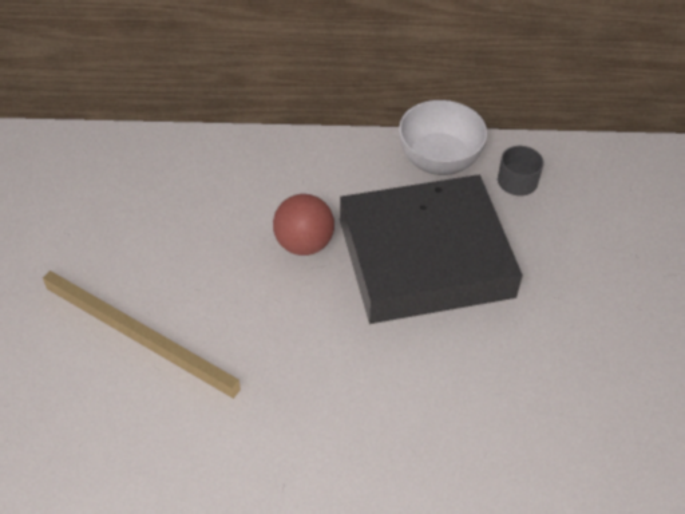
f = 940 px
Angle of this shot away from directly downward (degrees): 38
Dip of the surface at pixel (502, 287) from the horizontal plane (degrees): 90
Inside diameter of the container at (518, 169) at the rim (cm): 3.8
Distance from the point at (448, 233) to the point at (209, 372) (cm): 24.6
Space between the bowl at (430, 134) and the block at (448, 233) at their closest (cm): 1.7
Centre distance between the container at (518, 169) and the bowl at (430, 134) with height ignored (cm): 8.2
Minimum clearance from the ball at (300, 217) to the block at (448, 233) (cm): 1.0
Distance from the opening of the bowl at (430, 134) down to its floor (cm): 3.2
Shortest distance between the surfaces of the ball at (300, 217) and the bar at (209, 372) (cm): 13.0
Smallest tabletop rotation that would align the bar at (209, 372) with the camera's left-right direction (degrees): 32
